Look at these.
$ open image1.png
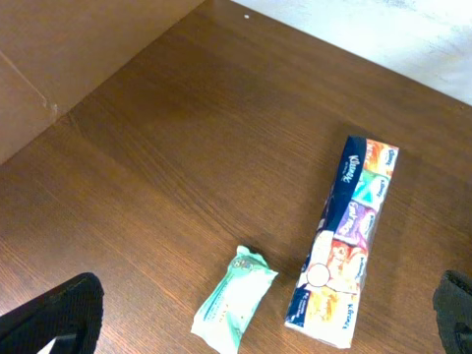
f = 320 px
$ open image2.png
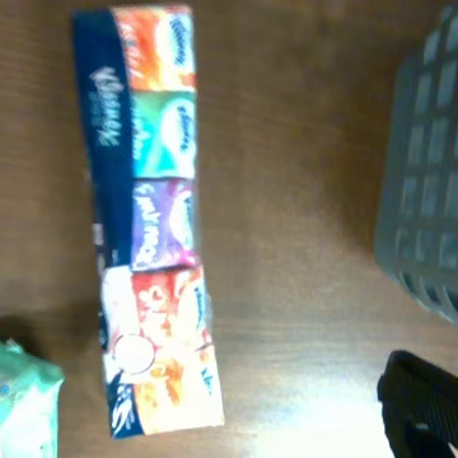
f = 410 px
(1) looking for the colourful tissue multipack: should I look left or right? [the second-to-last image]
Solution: right
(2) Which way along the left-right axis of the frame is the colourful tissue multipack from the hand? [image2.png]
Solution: left
